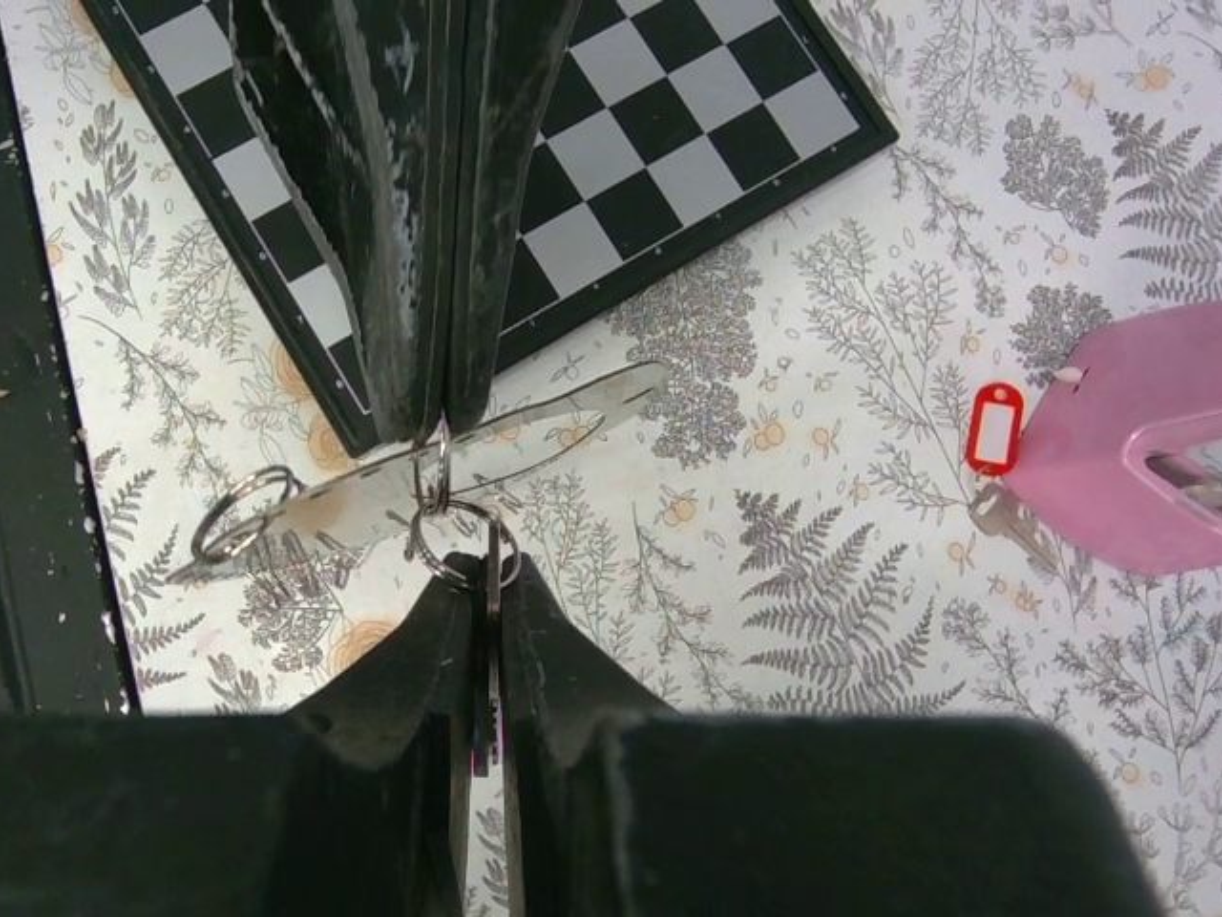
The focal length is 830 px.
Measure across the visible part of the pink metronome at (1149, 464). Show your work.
Real size ≈ 12.5 cm
Endpoints: (1149, 314), (1149, 574)
Size in the image = 574 - 314 = 260 px
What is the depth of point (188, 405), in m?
0.39
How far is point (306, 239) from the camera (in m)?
0.39
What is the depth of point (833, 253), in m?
0.42
